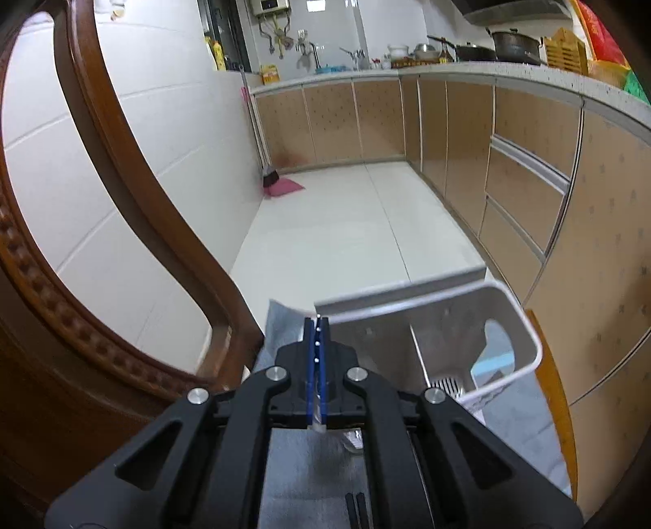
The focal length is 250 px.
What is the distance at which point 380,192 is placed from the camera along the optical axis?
59.85 inches

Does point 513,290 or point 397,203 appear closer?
point 513,290

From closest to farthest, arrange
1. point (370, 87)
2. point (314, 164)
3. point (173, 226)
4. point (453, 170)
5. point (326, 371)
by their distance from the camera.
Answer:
point (326, 371), point (173, 226), point (453, 170), point (370, 87), point (314, 164)

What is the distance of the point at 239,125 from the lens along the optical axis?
1336mm

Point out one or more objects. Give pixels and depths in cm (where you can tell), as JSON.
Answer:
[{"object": "white utensil basket", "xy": [517, 321], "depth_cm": 11.9}, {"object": "counter", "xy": [555, 390]}, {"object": "grey cloth", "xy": [301, 467], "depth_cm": 19.6}, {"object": "thin metal utensil handle", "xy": [318, 411]}]

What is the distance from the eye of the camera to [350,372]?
0.08 metres

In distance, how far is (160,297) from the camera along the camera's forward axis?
2.178ft

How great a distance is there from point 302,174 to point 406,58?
4.198ft

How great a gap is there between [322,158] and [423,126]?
2.936 ft

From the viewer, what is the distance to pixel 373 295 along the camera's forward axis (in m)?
0.15

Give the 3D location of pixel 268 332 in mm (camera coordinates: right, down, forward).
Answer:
(-59, 89, 306)

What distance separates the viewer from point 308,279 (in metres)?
1.03

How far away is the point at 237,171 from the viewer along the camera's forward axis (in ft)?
4.29

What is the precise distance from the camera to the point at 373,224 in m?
1.26

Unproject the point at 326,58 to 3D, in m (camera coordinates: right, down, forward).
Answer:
(0.103, -1.845, 1.707)

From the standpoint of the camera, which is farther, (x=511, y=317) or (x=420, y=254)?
(x=420, y=254)

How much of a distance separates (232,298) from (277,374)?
19.0cm

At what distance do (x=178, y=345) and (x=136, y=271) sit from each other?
28.9 cm
